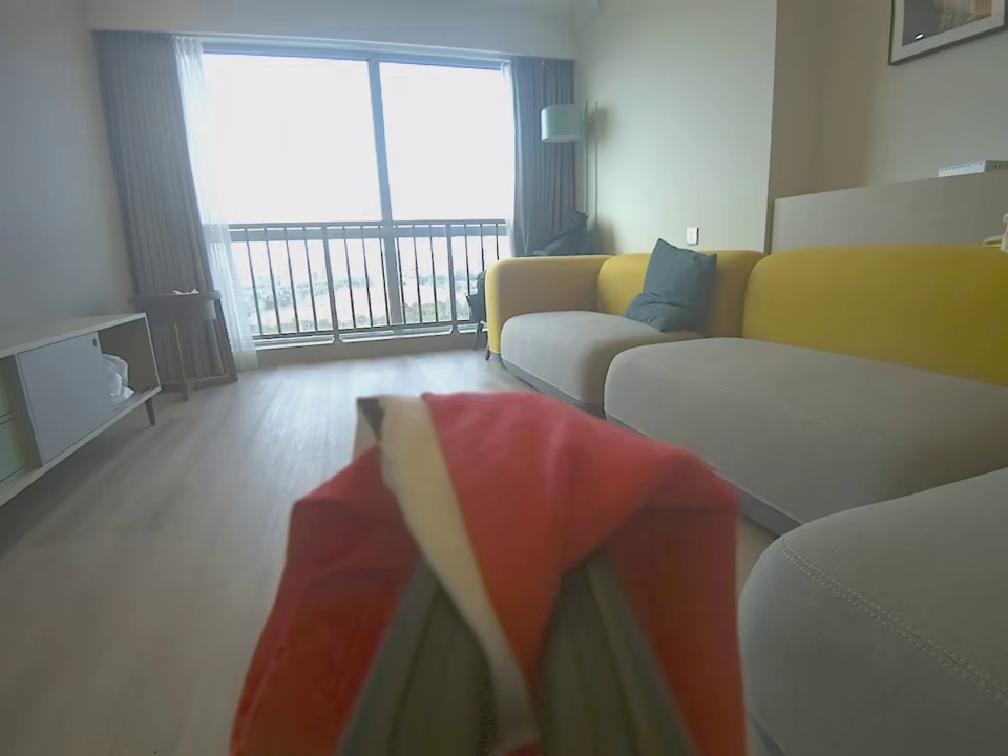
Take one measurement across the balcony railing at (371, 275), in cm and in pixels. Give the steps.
Physical span ≈ 75.4 cm
Opposite edges: (370, 222), (373, 336)
Span in pixels = √((373 − 370)² + (336 − 222)²) = 114 px
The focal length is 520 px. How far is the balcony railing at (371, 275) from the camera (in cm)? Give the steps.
Depth = focal length × physical span / span in pixels = 520 × 75.4 / 114 = 343.9 cm
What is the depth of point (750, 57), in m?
2.13
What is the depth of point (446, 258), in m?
3.59
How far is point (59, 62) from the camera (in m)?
2.23
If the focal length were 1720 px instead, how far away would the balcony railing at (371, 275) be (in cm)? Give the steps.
Depth = focal length × physical span / span in pixels = 1720 × 75.4 / 114 = 1137.6 cm
